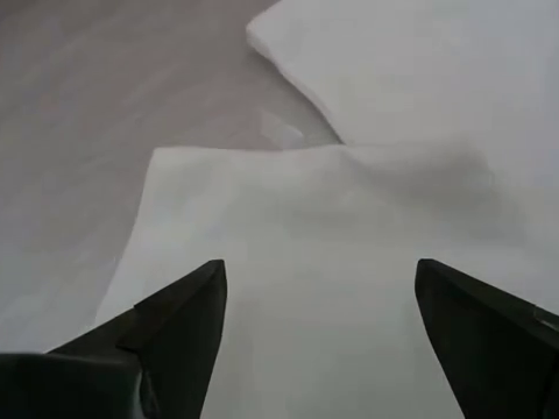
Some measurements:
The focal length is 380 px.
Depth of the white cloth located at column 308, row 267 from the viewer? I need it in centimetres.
Approx. 15.6 cm
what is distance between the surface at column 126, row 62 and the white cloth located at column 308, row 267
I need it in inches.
Approx. 5.5 in
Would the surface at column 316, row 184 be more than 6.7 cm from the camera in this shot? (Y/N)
Y
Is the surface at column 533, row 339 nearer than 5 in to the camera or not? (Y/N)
Y
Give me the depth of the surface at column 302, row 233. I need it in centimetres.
Approx. 16.1 cm
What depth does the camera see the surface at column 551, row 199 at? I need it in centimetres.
Approx. 17.0 cm
